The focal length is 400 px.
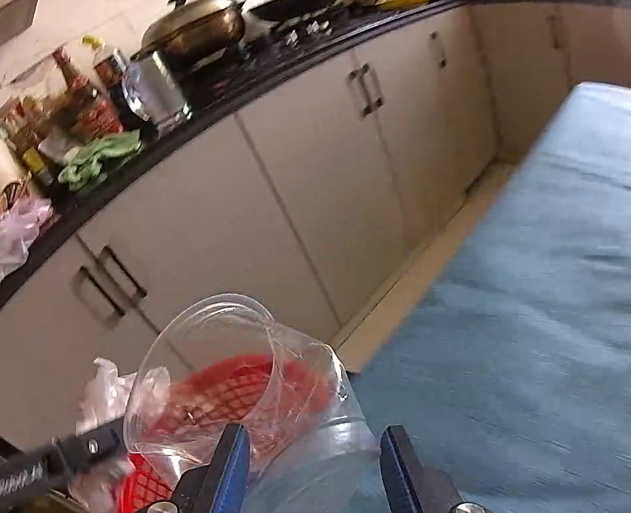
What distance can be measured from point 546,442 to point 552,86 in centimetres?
158.4

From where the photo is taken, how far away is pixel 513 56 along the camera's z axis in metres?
1.31

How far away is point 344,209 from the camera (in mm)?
1067

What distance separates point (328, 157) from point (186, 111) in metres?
0.37

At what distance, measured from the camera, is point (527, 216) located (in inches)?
10.18

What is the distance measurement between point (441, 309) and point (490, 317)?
1.15 inches

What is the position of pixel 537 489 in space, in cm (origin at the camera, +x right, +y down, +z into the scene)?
(9.3, 9.1, 12.6)

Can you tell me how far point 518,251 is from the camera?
0.23 m

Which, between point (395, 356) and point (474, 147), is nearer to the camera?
point (395, 356)

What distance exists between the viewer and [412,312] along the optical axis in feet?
0.75

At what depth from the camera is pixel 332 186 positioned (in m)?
1.02

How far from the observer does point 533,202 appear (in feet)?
0.88

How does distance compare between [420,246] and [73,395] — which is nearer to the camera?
[73,395]

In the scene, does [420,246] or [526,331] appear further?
[420,246]

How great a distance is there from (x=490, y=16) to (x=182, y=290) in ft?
4.79

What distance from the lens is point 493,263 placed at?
23.4 centimetres

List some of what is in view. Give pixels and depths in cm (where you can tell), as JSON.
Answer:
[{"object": "clear plastic tub", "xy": [293, 468]}, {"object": "basket", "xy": [145, 485], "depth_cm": 28.9}, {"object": "blue cloth", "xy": [614, 271], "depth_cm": 19.5}]

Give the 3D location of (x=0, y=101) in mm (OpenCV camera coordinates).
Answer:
(-865, -491, 817)
